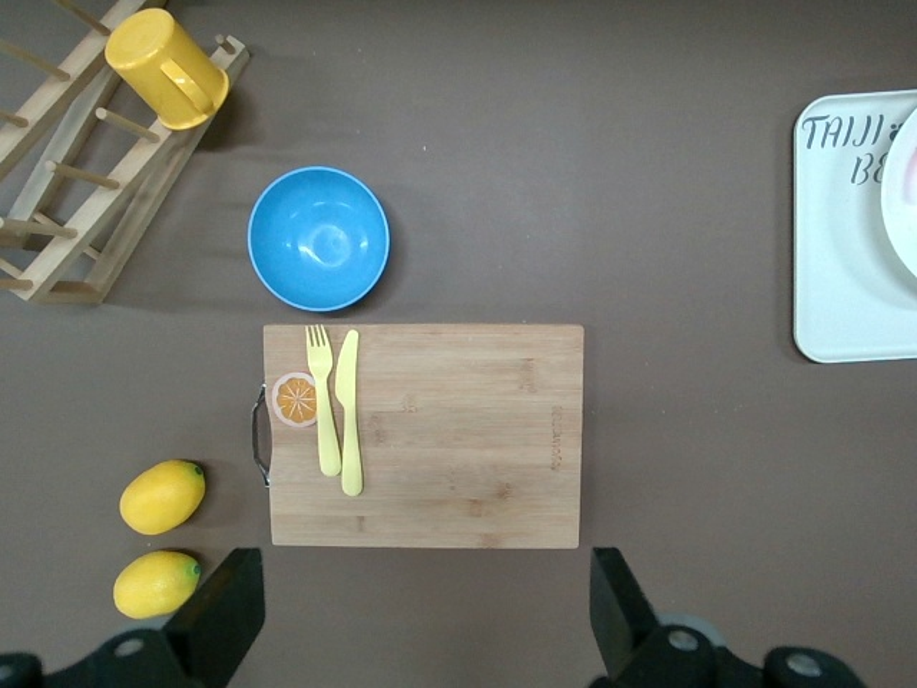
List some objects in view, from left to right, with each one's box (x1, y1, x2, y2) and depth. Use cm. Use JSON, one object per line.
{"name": "wooden mug rack", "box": [0, 0, 249, 304], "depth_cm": 49.6}
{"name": "yellow mug", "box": [105, 9, 229, 130], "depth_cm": 44.3}
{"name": "yellow lemon", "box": [113, 550, 201, 619], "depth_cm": 55.8}
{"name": "yellow lemon", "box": [119, 460, 205, 535], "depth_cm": 55.3}
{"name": "blue bowl", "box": [248, 166, 390, 311], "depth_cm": 56.1}
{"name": "wooden cutting board", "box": [264, 324, 583, 549], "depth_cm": 57.5}
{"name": "orange slice", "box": [272, 371, 317, 427], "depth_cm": 57.3}
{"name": "yellow fork", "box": [305, 325, 341, 477], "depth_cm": 56.8}
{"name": "yellow knife", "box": [335, 330, 363, 496], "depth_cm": 57.0}
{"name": "white tray", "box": [794, 90, 917, 363], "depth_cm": 56.6}

